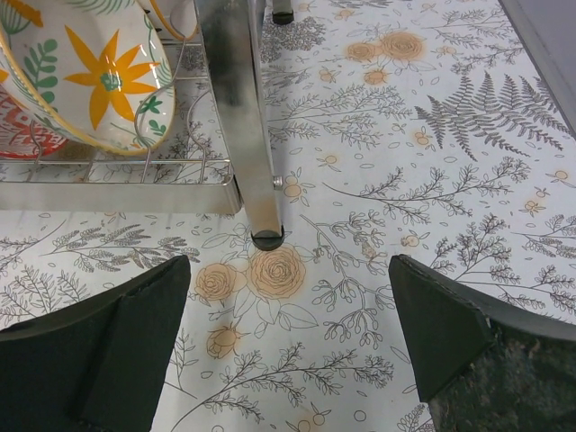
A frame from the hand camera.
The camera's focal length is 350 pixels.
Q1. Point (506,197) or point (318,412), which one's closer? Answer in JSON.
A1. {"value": "point (318,412)"}

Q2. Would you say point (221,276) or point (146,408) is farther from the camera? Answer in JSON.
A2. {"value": "point (221,276)"}

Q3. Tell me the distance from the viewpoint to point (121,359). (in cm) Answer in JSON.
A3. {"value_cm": 9}

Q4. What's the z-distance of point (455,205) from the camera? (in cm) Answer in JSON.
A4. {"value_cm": 26}

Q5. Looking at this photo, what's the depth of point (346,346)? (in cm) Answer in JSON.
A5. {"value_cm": 21}

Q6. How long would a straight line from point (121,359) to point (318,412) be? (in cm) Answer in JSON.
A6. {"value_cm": 14}

